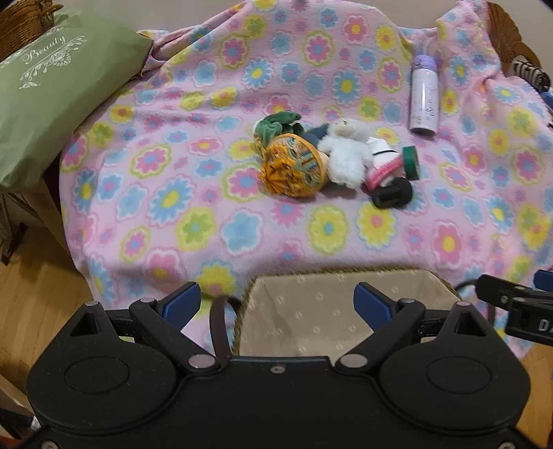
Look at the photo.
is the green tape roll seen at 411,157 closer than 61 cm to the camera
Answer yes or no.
yes
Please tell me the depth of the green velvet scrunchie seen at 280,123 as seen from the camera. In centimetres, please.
35.3 cm
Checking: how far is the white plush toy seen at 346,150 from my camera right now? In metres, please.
0.313 m
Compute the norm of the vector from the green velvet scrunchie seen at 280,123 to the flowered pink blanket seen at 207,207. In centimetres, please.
16.0 cm
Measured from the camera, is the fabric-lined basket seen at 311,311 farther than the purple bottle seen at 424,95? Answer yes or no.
no
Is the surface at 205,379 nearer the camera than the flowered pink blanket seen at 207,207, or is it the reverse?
the surface at 205,379
